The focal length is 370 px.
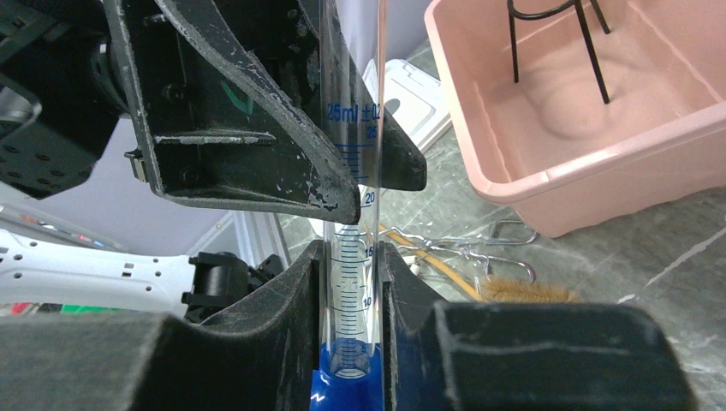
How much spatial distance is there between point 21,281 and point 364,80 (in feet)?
1.344

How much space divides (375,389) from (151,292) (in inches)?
13.66

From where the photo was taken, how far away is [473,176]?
28.6cm

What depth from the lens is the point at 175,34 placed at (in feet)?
0.423

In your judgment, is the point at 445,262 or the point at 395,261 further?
the point at 445,262

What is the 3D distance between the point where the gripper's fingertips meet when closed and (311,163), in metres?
0.050

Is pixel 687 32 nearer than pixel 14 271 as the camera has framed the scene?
Yes

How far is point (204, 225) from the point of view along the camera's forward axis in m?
0.758

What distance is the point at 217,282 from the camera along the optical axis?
0.431m

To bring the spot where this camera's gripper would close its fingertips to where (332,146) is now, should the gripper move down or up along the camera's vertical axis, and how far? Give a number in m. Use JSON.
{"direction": "up", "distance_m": 0.036}

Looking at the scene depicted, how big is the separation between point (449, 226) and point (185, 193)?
13.91 inches

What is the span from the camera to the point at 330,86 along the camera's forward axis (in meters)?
0.115

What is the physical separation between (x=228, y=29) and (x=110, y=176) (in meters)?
0.630

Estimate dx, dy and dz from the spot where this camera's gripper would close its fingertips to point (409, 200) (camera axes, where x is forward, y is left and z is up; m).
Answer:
(0.354, -0.060, 0.023)

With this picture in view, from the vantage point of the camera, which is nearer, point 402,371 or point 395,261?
point 402,371

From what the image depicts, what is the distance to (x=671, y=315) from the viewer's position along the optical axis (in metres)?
0.295

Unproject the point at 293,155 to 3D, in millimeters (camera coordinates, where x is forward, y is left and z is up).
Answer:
(115, 24, 15)

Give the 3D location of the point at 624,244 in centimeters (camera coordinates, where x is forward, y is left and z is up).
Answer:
(33.6, -23.3, -3.7)

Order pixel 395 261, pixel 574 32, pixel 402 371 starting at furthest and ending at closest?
pixel 574 32, pixel 395 261, pixel 402 371

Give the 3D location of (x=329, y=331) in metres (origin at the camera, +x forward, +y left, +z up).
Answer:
(0.136, 0.015, -0.047)

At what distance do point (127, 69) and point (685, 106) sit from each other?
1.473ft

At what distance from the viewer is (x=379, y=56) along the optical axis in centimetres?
11.5

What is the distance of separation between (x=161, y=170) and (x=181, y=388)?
114 mm

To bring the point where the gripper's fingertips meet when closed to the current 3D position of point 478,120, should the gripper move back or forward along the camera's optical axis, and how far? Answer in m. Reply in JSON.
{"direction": "forward", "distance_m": 0.236}

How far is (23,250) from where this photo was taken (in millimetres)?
353

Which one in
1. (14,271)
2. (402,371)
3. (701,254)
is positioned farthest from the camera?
(14,271)

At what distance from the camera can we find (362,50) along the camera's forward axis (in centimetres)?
11.1
